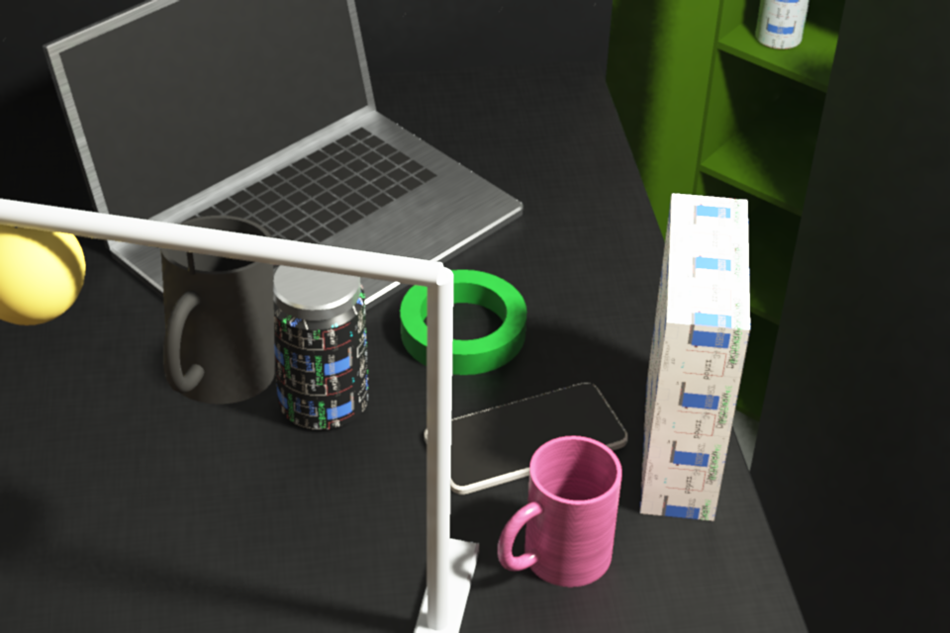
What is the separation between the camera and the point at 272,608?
1.16 metres

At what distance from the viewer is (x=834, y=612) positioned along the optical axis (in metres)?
1.94

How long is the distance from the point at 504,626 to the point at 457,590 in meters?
0.04

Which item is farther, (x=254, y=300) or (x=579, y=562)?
(x=579, y=562)

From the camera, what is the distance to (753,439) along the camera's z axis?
2592 mm

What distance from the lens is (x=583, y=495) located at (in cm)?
120.1

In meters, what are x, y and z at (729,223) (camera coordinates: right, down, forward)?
(0.191, -0.070, 1.178)

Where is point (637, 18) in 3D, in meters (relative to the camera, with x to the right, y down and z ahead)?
(0.223, -0.408, 2.151)

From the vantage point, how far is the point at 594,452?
3.825 ft

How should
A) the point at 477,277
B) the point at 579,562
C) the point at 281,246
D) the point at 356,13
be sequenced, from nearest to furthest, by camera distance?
the point at 281,246, the point at 579,562, the point at 477,277, the point at 356,13

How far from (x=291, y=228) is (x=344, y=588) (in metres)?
0.42

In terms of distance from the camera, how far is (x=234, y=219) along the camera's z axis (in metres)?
1.01

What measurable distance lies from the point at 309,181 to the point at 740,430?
1.28 m

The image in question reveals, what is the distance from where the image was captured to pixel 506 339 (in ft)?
4.41

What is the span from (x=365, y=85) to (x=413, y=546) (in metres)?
0.57

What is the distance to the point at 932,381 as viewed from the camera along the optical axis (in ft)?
5.20
